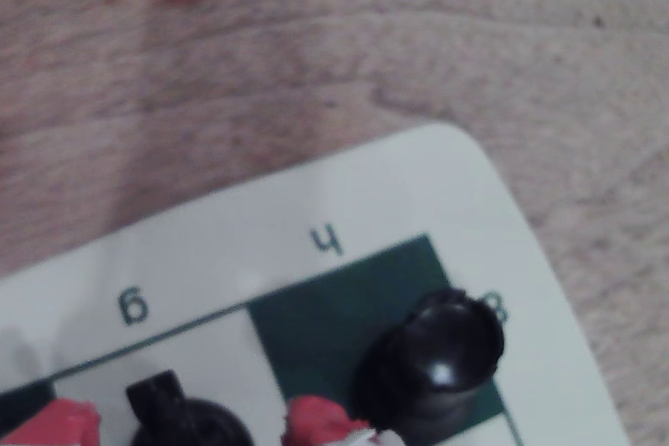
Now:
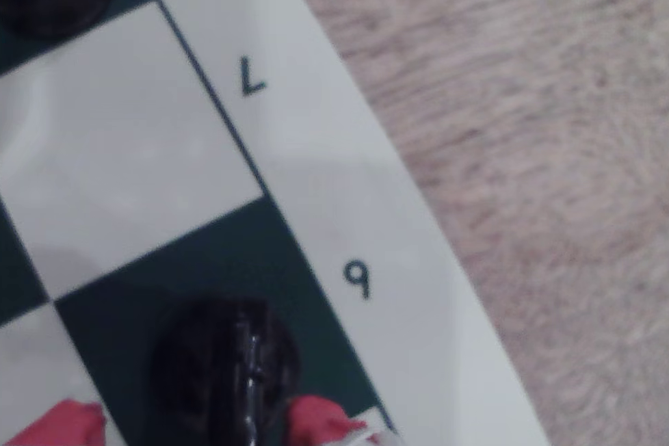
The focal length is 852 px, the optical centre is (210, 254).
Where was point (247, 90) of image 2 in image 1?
out of view
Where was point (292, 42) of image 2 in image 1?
out of view
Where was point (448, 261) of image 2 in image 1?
out of view
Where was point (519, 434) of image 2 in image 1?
out of view
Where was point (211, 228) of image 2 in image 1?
out of view
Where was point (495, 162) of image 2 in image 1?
out of view
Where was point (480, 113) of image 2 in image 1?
out of view
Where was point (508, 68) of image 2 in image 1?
out of view
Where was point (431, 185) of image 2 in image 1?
out of view
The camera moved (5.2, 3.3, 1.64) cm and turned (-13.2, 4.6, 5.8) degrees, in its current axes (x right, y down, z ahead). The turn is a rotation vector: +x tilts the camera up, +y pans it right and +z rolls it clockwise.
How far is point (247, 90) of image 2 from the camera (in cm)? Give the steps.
Match in image 1: out of view, so can't triangulate
Depth ≈ 13.3 cm
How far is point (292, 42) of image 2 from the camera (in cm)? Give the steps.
Match in image 1: out of view, so can't triangulate
Depth ≈ 13.4 cm
